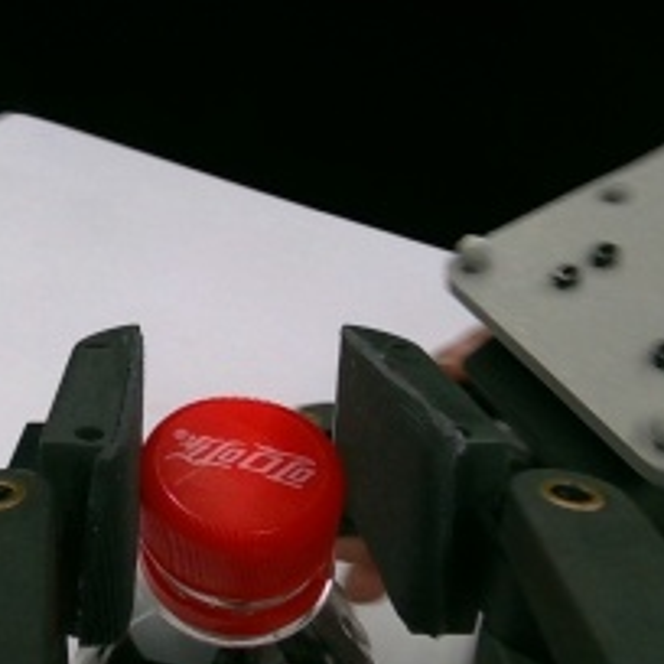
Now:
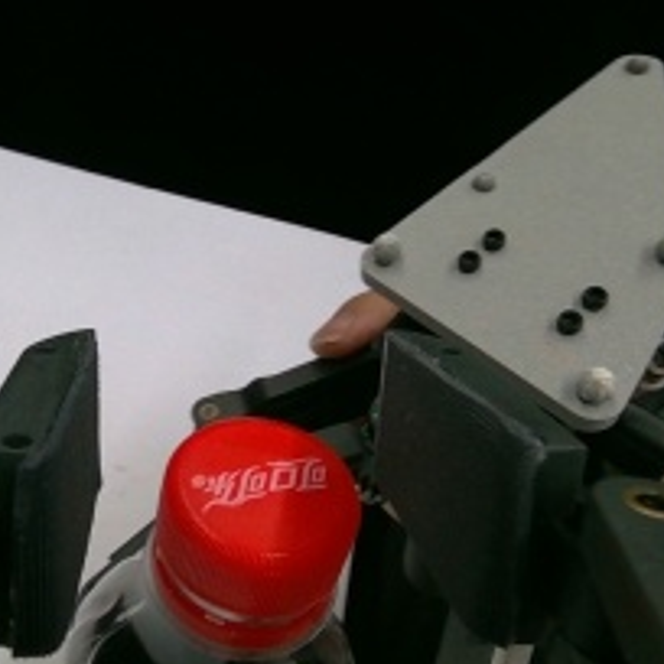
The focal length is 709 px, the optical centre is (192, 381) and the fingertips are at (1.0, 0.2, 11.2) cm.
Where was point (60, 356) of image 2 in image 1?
[112, 350]
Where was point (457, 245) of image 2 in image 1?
[560, 258]
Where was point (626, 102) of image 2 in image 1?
out of view
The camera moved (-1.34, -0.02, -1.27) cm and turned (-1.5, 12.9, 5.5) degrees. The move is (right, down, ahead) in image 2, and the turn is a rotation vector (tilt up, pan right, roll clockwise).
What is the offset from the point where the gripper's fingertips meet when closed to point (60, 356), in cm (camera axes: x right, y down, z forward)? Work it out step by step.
Same point in image 1: (112, 350)
Lens distortion: small
Corrected for the turn = (112, 350) rotated by (1.5, -12.9, -5.5) degrees = (-61, 345)
Parallax in x = -61 - 60 = -121 px
Pixels from centre = -61 - 192 = -253 px
Depth = (focal length · move right - pixels from centre · move ahead) / parallax = (709 · (-1.34) - (-253) · (-1.27)) / (-121) = (-950.06 - 321.31) / (-121) = -1271.37 / (-121) = 10.5 cm
Right of the camera = (x - centre x) · depth / focal length = (60 - 192) · 10.5 / 709 = -2.0 cm
Down from the camera = (y - centre y) · depth / focal length = (356 - 381) · 10.5 / 709 = -0.4 cm
From the fingertips = (right, down, depth) - fingertips = (-2.0, -0.4, 10.5) - (1.0, 0.2, 11.2) = (-3.0, -0.6, -0.7) cm
Between the fingers? maybe
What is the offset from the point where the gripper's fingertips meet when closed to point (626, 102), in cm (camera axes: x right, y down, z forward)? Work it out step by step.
Same point in image 1: out of view, so can't triangulate
Estimated depth ≈ 16.2 cm
Right of the camera ≈ 10.0 cm
Down from the camera ≈ -6.5 cm
From the fingertips = (right, down, depth) - fingertips = (10.0, -6.5, 16.2) - (1.0, 0.2, 11.2) = (9.0, -6.7, 5.0) cm
Between the fingers? no
